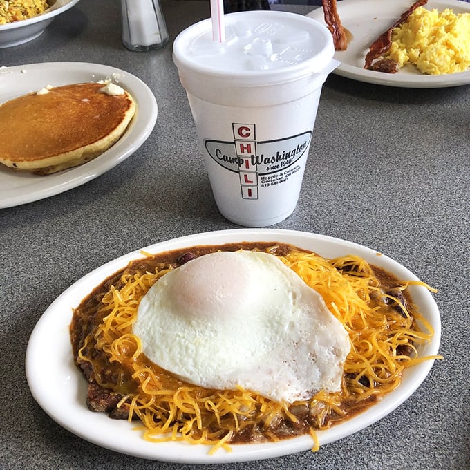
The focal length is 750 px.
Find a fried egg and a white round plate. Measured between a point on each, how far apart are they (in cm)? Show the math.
Fried egg: at (242, 327), depth ≈ 42.5 cm
White round plate: at (122, 433), depth ≈ 39.7 cm
Difference across the image ≈ 8.2 cm
Depth difference = 42.5 − 39.7 = 2.8 cm
Straight-line distance = √(difference across the image² + depth difference²) = √(8.2² + 2.8²) = 8.7 cm
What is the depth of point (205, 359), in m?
0.416
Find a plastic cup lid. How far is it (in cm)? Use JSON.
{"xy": [256, 48], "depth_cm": 47.5}
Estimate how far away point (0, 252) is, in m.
0.560
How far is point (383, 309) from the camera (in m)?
0.456
